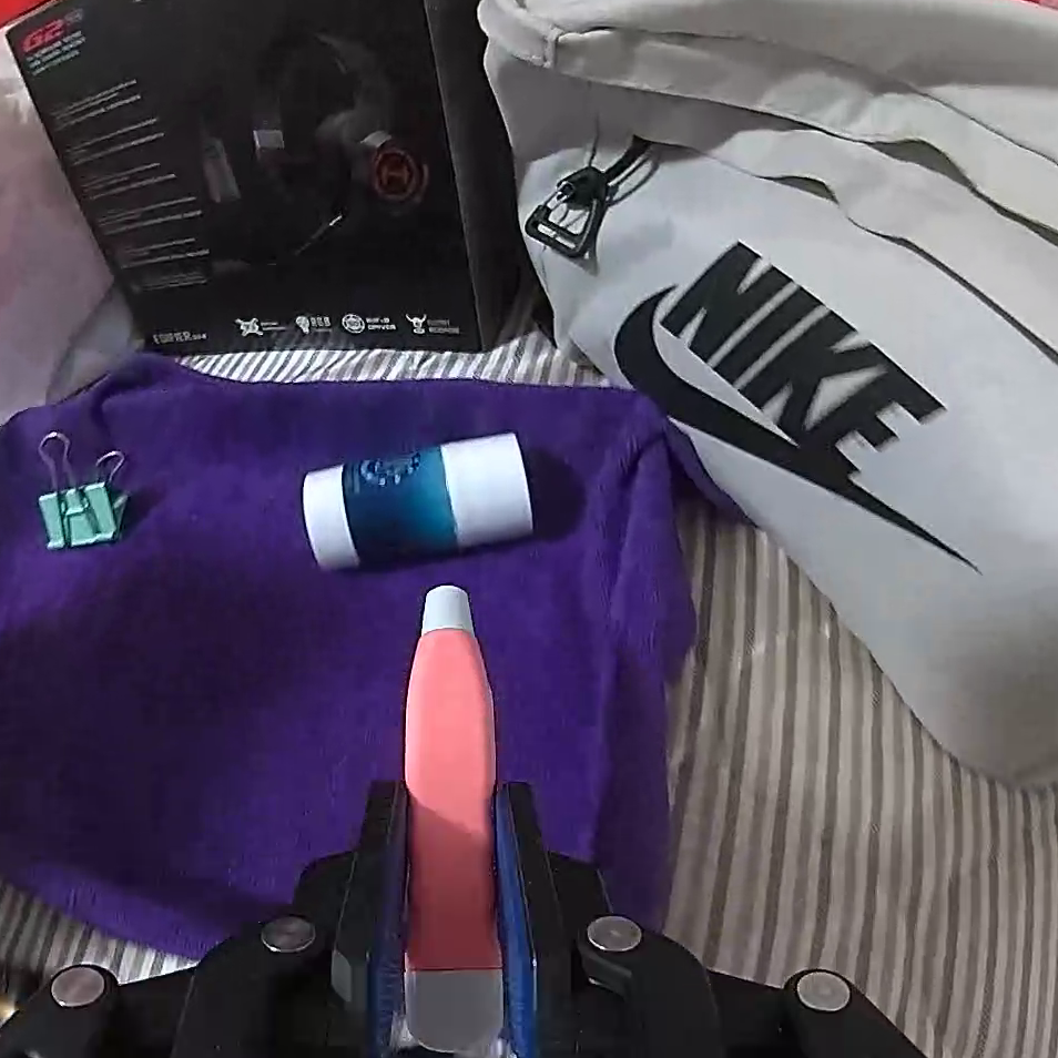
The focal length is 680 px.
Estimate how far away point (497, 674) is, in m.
0.21
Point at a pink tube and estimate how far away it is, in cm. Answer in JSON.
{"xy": [449, 742], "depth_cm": 12.0}
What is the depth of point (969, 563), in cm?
13.4
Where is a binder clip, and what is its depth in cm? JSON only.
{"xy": [83, 515], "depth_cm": 27.3}
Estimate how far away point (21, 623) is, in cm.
26.2
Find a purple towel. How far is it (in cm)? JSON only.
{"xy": [216, 675], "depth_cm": 23.2}
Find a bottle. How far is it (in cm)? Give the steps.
Location: (416, 515)
Edge pixels: (304, 526), (532, 484)
Span in the image = √((532 − 304)² + (526 − 484)²) = 232 px
Physical span ≈ 7.6 cm
Depth = focal length × physical span ÷ span in the image = 680 × 7.6 ÷ 232 = 22.3 cm
